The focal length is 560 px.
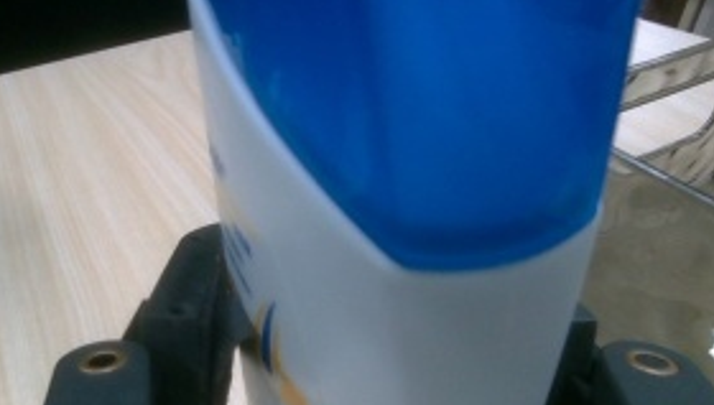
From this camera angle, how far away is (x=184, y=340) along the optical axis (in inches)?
2.72

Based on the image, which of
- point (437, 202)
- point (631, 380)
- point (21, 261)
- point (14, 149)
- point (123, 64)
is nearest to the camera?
point (437, 202)

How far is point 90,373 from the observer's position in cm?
6.2

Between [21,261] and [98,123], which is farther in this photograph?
[98,123]

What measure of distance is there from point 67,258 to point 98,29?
0.42 metres

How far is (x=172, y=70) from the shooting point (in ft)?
1.30

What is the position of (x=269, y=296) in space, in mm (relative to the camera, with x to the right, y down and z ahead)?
(-9, 9, 53)

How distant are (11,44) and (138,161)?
12.51 inches

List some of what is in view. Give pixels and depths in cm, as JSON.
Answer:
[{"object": "bottle", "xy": [401, 179], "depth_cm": 3.7}]

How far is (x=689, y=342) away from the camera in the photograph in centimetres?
15.9

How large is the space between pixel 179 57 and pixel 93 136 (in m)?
0.12

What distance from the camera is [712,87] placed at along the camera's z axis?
368mm

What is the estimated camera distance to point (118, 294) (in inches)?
8.56

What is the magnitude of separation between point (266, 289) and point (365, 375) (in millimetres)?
13

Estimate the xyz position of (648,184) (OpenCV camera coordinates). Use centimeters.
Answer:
(7.4, -0.4, 15.3)

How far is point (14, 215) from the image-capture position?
25.7cm

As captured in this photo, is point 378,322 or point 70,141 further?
point 70,141

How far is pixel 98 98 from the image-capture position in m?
0.36
